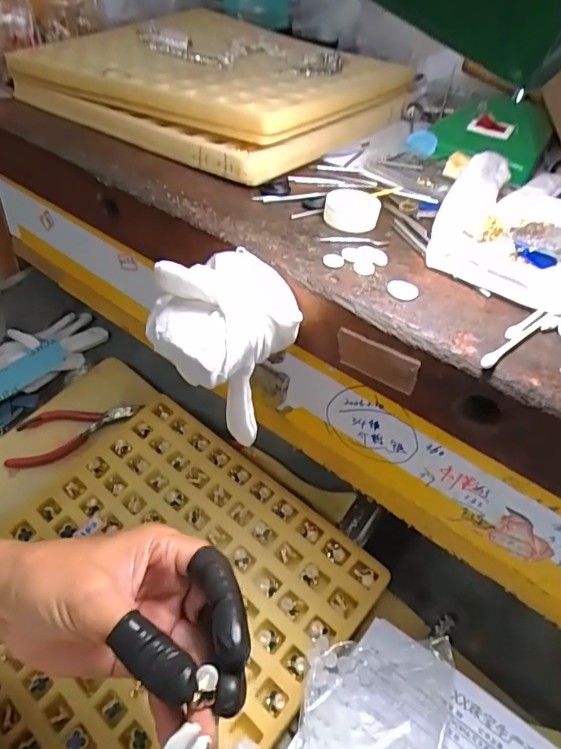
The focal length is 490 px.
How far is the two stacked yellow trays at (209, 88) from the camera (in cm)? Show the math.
Edges: (6, 57), (413, 80)
Real size across the view ≈ 34.6 cm
Size in pixels = √((413 - 6)² + (80 - 57)²) = 408 px
Depth = focal length · real size / size in pixels = 490 · 34.6 / 408 = 41.6 cm
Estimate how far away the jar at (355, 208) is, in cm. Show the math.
Edges: (323, 210), (380, 210)
Real size across the view ≈ 3.4 cm
Size in pixels = 380 - 323 = 57 px
Depth = focal length · real size / size in pixels = 490 · 3.4 / 57 = 29.2 cm
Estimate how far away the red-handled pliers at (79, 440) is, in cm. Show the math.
Edges: (3, 464), (142, 406)
Real size across the view ≈ 14.2 cm
Size in pixels = √((142 - 3)² + (464 - 406)²) = 151 px
Depth = focal length · real size / size in pixels = 490 · 14.2 / 151 = 46.1 cm
